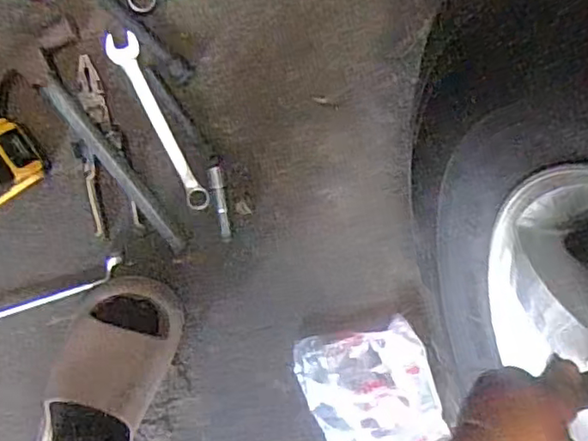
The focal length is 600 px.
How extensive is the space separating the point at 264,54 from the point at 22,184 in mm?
304

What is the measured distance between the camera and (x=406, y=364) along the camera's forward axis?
73.4 centimetres

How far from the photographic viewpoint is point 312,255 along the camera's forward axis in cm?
72.8

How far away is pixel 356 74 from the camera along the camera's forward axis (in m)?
0.702

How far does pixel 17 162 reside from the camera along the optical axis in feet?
2.004

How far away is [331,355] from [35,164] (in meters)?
0.402

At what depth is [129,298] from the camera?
680 millimetres

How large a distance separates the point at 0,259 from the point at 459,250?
49.9cm

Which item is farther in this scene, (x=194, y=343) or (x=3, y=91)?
(x=194, y=343)

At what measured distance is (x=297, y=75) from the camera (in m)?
0.697

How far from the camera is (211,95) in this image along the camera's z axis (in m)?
0.681

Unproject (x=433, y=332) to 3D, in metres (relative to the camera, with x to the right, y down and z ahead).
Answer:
(0.156, 0.125, 0.678)

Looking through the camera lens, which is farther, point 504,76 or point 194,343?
point 194,343

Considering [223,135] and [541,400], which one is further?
[223,135]

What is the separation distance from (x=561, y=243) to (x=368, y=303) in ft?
1.004

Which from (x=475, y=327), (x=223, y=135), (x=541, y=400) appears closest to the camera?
(x=541, y=400)

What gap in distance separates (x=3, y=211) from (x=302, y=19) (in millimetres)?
402

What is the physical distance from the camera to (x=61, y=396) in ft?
2.158

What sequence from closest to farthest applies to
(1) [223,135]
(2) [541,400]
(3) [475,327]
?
1. (2) [541,400]
2. (3) [475,327]
3. (1) [223,135]

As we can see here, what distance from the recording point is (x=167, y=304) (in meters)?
0.688

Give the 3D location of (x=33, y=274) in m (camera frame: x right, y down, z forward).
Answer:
(-0.300, 0.062, 0.668)

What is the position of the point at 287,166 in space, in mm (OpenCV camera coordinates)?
(-7, -65, 711)

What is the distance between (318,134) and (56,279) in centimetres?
35.0
